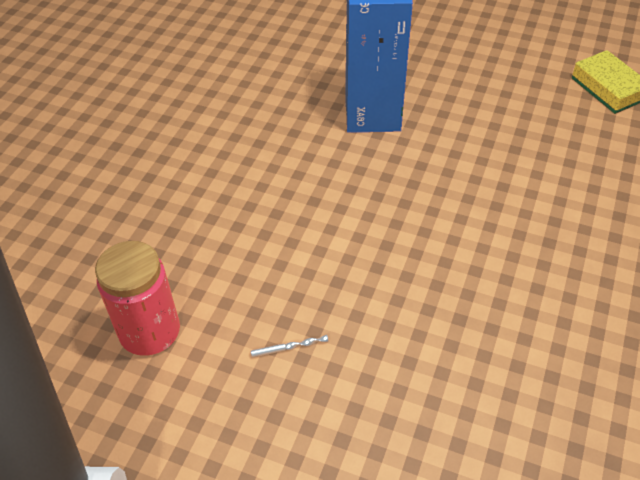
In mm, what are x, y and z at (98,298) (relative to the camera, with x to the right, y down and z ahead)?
(-258, 68, 887)

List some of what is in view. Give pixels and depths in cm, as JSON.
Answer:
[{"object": "jar", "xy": [137, 297], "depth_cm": 75.5}, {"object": "sponge", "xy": [608, 81], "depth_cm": 107.6}]

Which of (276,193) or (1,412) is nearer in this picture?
(1,412)

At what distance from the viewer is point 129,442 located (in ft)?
2.53

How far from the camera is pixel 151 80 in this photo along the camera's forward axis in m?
1.14

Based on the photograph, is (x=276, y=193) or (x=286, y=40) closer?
(x=276, y=193)

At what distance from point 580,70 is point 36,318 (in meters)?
0.81

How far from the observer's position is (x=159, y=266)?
76.6 cm

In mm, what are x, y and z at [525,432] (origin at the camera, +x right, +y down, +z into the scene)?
(208, 195, 772)

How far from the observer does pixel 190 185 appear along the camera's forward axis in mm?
1001

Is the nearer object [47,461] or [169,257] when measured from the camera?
[47,461]

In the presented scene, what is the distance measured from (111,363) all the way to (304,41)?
61.1 cm

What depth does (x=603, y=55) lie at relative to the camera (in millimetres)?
1114

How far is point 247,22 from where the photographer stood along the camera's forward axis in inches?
48.47

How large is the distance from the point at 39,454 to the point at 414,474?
1.243 ft

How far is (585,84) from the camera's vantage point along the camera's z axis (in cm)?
110.4

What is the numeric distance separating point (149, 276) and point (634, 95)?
725 millimetres

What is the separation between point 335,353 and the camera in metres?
0.83
